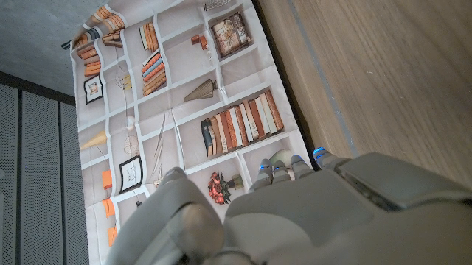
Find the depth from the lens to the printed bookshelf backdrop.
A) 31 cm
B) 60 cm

B) 60 cm

